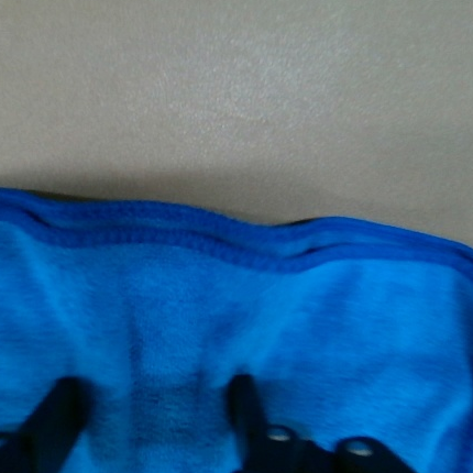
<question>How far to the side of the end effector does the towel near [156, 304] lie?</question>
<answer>Right by 3 mm.</answer>
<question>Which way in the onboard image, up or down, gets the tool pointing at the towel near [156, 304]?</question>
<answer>Up.</answer>
